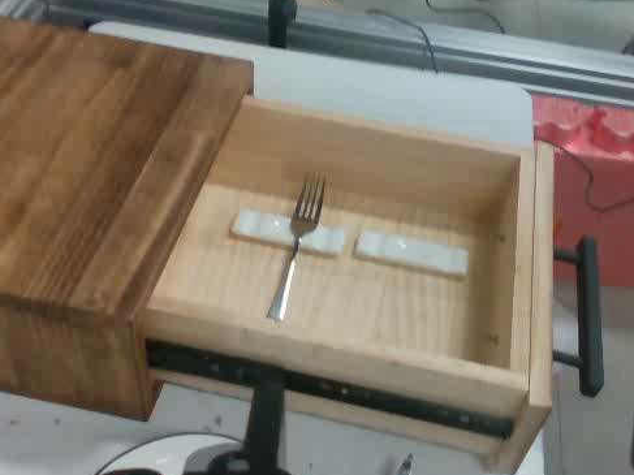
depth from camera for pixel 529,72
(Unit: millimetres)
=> ~1134 mm.
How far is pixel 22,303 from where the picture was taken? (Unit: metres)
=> ~0.574 m.
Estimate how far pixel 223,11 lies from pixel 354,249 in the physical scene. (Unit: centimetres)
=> ~52.8 cm.
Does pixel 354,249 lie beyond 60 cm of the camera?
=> Yes.
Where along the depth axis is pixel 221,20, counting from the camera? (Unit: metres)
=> ~1.160 m.
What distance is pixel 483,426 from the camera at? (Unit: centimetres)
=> ~61.5 cm.
